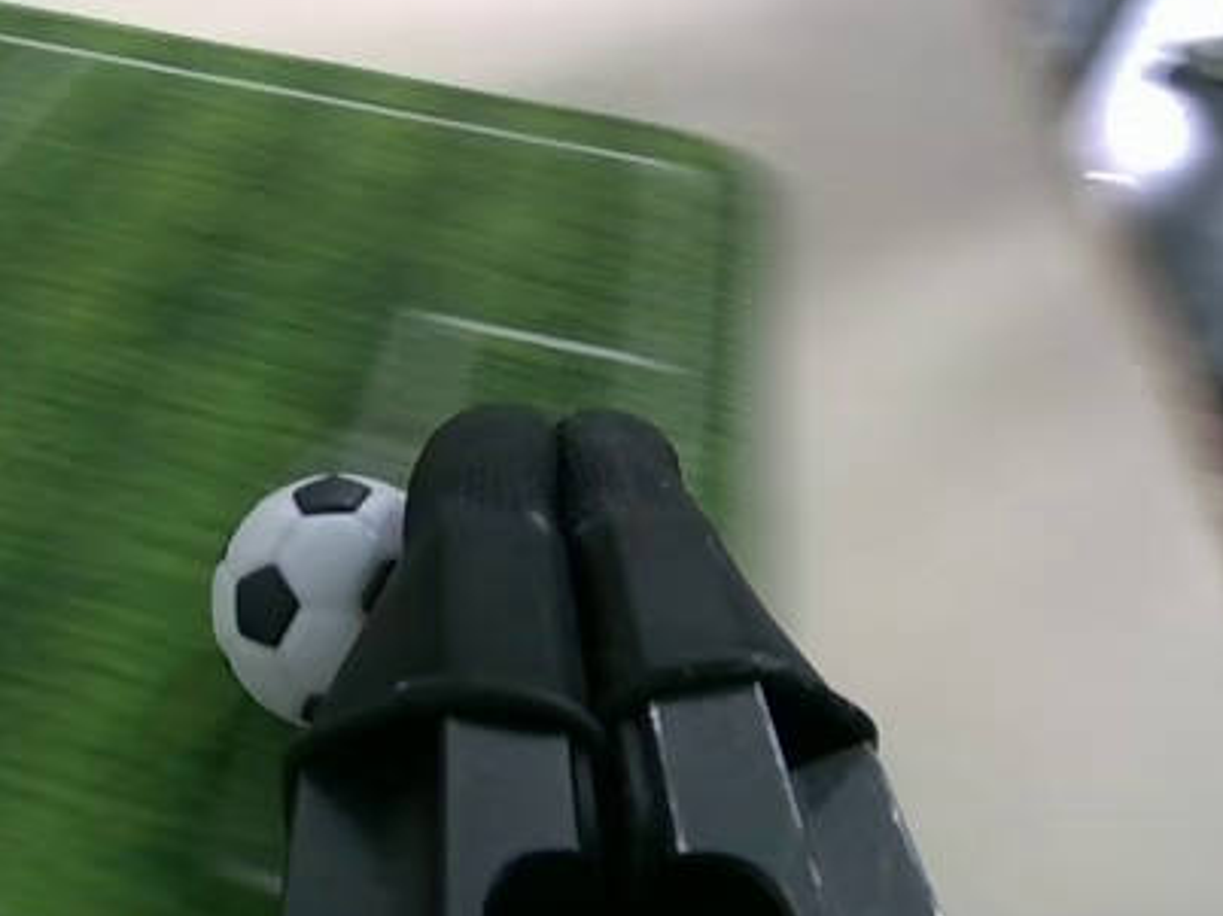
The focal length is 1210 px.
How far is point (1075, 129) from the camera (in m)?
0.218
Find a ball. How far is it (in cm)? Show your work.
Location: (308, 564)
Edges: (243, 683), (353, 476)
Apparent span = √((353 - 243)² + (683 - 476)²) = 234 px
Real span ≈ 2.2 cm
Depth = focal length · real span / apparent span = 1210 · 2.2 / 234 = 11.4 cm
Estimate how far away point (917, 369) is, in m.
0.163
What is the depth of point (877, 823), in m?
0.063
